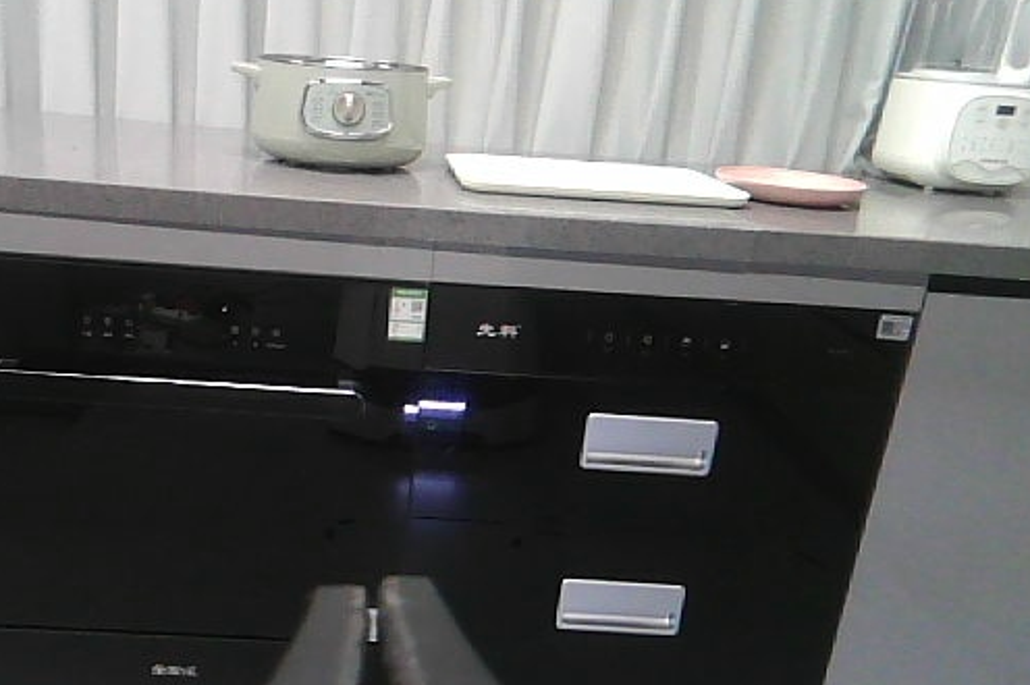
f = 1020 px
Which side edge, right or left, would the pot at (327, 113) leave the frame through if it took the longest horizontal path out?
Right.
Would a person facing the camera need to reach to their right to get the white blender?
No.
Should the camera pan right to bring the pink plate at (777, 181) to the centre of the shot?
Yes.
Would you need to add to the pot at (327, 113)'s x-coordinate to reach the centre's x?
Yes.
